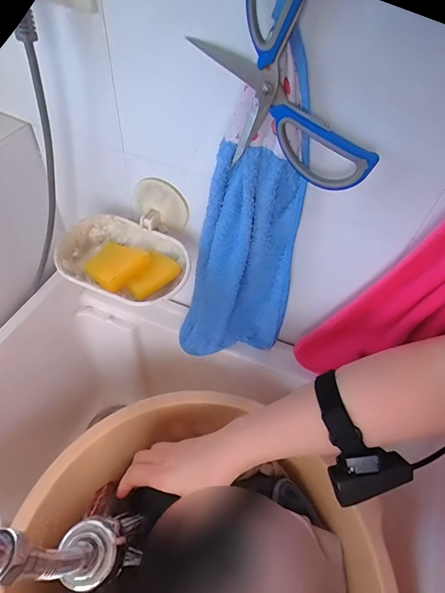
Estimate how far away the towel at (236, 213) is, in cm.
38.8
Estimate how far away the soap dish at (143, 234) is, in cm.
38.5
